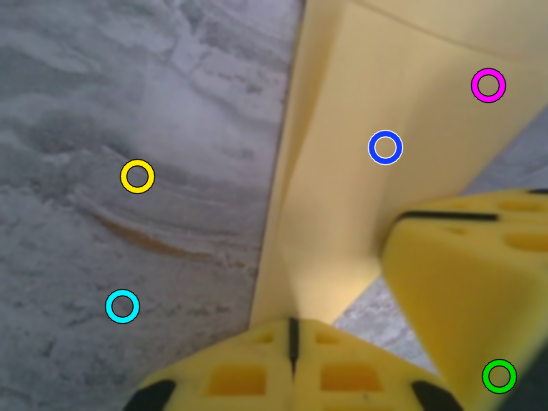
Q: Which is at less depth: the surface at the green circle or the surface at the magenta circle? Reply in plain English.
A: Looking at the surface at the green circle and the surface at the magenta circle, what sits nearer the lens is the surface at the green circle.
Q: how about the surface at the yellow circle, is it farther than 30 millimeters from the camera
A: yes
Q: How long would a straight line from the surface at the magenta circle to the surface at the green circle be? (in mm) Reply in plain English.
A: From the surface at the magenta circle to the surface at the green circle it is 76 millimeters.
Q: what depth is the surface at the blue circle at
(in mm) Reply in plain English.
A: The distance between the lens and the surface at the blue circle is 89 millimeters.
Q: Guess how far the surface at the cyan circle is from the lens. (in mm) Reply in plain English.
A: The photo places the surface at the cyan circle at a depth of 72 millimeters.
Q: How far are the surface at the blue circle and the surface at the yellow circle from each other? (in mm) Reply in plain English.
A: The Euclidean distance from the surface at the blue circle to the surface at the yellow circle measures 56 millimeters.
